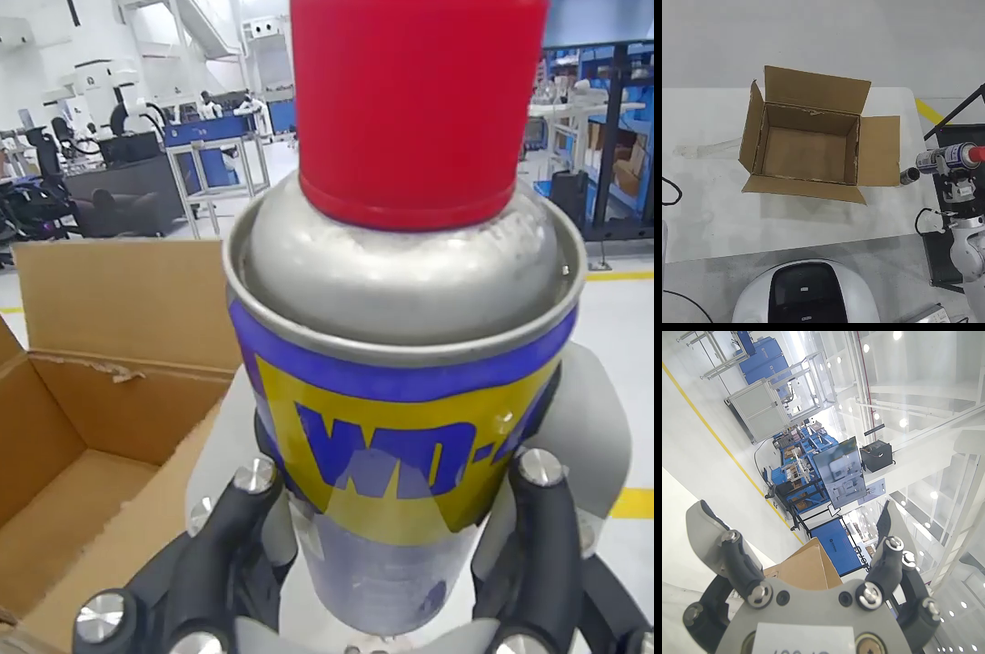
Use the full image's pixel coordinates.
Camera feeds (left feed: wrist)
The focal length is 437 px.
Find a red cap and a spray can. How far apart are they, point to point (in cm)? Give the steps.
Red cap: at (411, 87), depth ≈ 5.1 cm
Spray can: at (396, 343), depth ≈ 6.3 cm
Gap across the image ≈ 3.0 cm
Depth gap = 6.3 - 5.1 = 1.2 cm
Distance = √(gap across the image² + depth gap²) = √(3.0² + 1.2²) = 3.2 cm
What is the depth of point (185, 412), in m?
0.44
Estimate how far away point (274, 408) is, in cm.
7.9
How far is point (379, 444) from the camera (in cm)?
7.3
